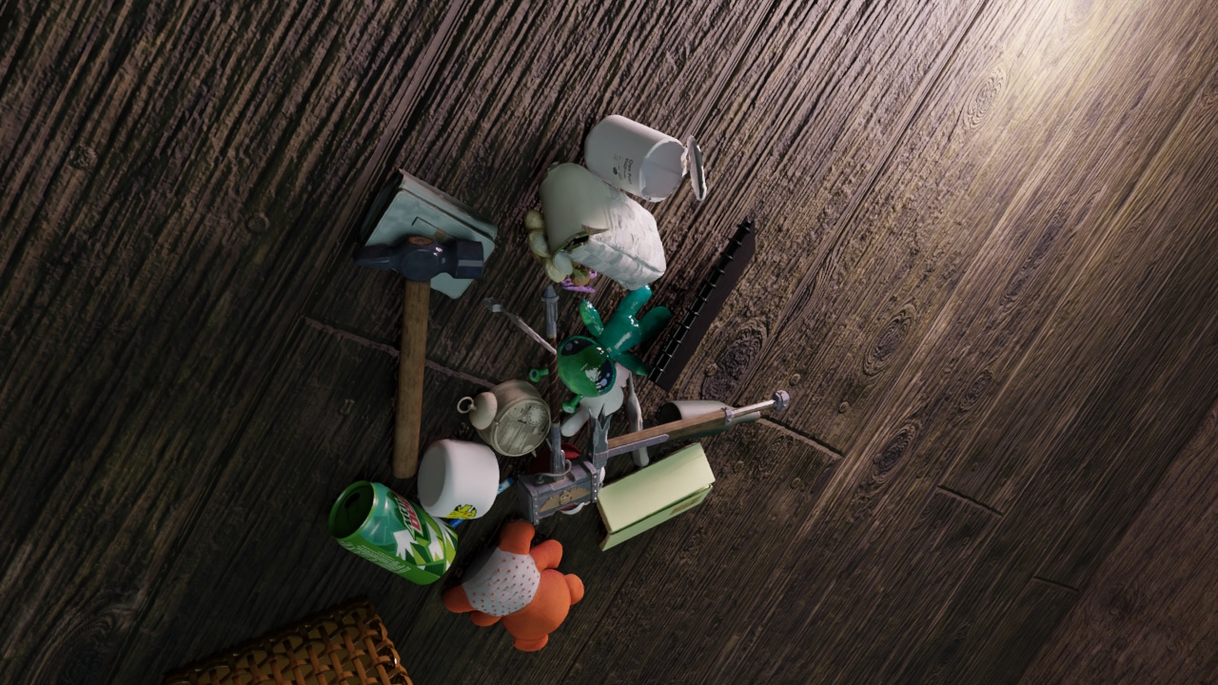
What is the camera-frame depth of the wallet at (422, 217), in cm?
93.2
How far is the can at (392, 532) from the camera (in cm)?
105.2
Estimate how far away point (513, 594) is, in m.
1.161
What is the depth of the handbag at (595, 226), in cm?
100.8
